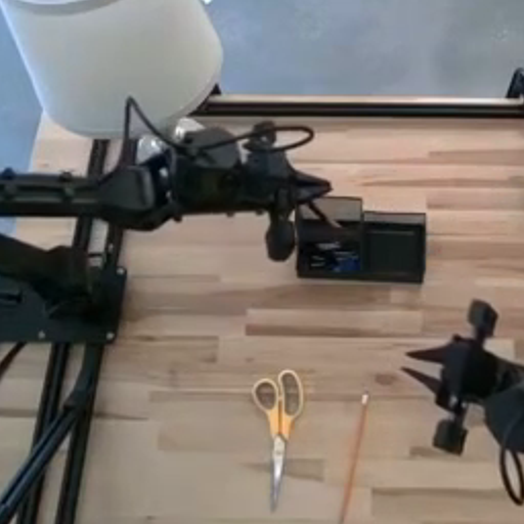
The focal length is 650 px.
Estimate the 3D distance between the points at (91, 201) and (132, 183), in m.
0.055
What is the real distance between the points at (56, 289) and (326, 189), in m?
0.394
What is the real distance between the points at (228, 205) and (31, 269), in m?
0.269
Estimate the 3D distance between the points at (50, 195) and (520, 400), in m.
0.554
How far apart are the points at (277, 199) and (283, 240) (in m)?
0.063
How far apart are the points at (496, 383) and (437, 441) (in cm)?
9.3
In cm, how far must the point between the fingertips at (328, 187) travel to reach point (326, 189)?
1.2
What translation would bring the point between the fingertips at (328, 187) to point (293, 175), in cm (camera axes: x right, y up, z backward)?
-4.6, 1.5, 3.7
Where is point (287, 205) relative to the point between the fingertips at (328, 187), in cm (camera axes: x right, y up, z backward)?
-5.1, -2.7, 6.1
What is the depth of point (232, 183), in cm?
84.0
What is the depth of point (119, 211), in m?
0.776
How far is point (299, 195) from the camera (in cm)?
88.3
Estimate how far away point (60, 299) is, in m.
0.909
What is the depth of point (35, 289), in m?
0.884
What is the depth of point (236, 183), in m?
0.842
